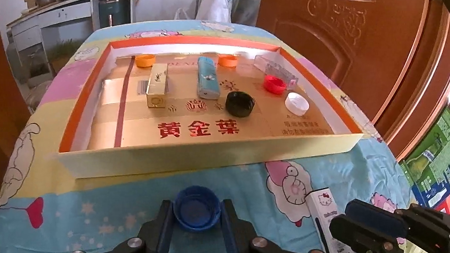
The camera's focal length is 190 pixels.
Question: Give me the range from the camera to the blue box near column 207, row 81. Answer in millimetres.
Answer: 205 millimetres

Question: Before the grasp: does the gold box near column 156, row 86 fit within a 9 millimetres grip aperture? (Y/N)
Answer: N

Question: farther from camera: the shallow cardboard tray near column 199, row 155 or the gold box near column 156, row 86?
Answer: the gold box

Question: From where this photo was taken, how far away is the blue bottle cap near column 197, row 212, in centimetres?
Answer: 12.3 centimetres

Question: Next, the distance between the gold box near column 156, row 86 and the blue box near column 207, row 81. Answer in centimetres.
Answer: 5.8 centimetres

